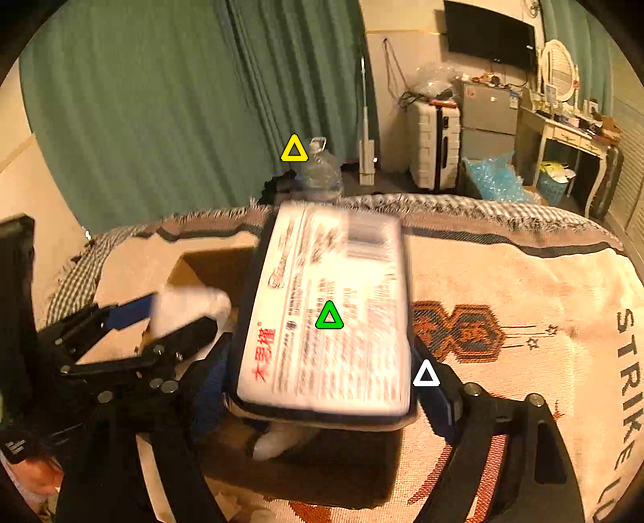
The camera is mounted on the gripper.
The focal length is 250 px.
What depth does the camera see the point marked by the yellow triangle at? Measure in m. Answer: The point marked by the yellow triangle lies at roughly 1.861 meters from the camera.
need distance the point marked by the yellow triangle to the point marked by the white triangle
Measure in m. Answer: The segment joining the point marked by the yellow triangle and the point marked by the white triangle has a length of 2.082 meters.
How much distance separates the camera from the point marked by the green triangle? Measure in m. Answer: The point marked by the green triangle has a depth from the camera of 0.090 meters.
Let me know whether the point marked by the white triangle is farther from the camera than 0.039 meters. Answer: yes
